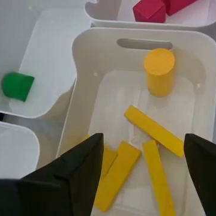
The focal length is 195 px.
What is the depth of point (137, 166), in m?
0.226
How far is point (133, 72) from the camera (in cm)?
25.5
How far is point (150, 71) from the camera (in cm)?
18.5
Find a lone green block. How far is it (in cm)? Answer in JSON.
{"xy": [17, 85], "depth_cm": 26.9}
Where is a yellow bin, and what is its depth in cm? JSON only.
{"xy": [209, 71], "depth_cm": 18.3}
